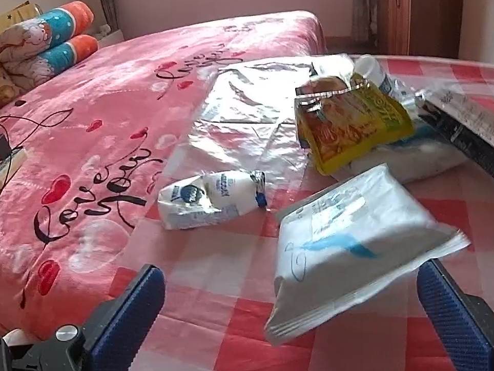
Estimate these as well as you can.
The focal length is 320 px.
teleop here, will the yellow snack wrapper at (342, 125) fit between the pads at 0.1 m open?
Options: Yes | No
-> Yes
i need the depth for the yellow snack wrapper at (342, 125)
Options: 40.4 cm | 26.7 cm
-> 26.7 cm
